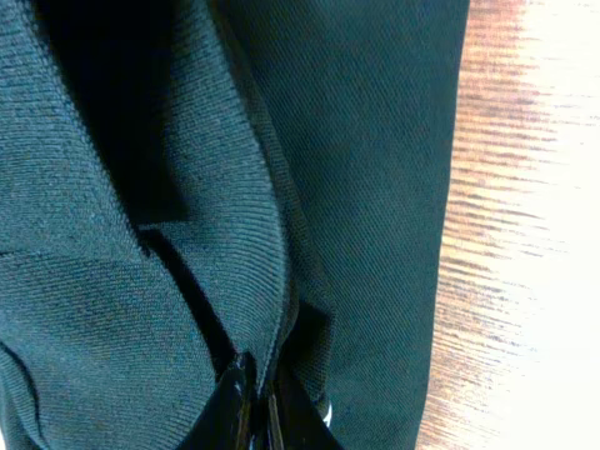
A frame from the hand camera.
Prompt: Would you say the surface at (124, 76) is behind the surface at (549, 301), depth-wise, from the camera's view? (yes/no)
Response: No

Prompt: how far away is the surface at (178, 169) from the camera in this shot
I need it in cm.
Response: 11.0 centimeters

Prompt: How far is the surface at (369, 79) from where the picture was taken (cm)?
Response: 10.9 centimeters

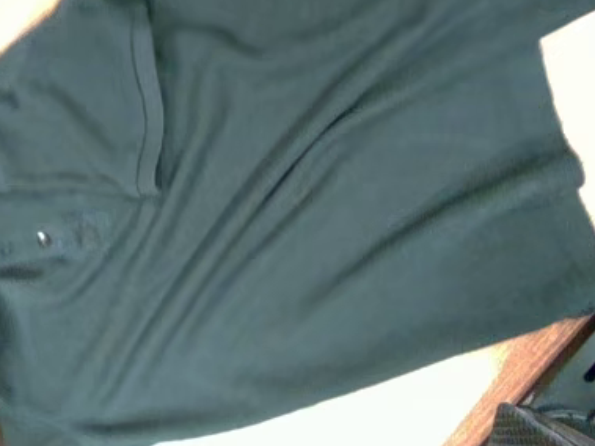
Prompt: Would you say the surface at (5, 209) is behind the surface at (435, 60), depth-wise, from the camera's view? (yes/no)
Response: Yes

Prompt: how far away is the surface at (29, 63) from the camera in this shot
I need it in cm.
Response: 39.9 centimeters

Prompt: How far is the surface at (294, 19) from where the picture was taken (cm)?
Response: 35.8 centimeters

